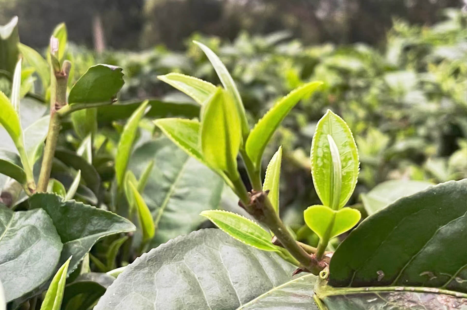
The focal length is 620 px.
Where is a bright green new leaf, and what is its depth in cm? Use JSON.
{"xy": [227, 86], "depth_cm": 15.1}
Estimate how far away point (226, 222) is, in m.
0.163
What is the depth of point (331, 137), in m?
0.164
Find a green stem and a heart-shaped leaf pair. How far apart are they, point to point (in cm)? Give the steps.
Green stem: at (280, 231), depth ≈ 15.5 cm
Heart-shaped leaf pair: at (330, 220), depth ≈ 15.7 cm
Gap in the image plane ≈ 1.3 cm
Depth gap = 15.7 - 15.5 = 0.2 cm
Straight-line distance = √(gap in the image plane² + depth gap²) = √(1.3² + 0.2²) = 1.3 cm
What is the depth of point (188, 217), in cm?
23.0
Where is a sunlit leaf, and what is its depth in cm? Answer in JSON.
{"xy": [326, 159], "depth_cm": 16.4}
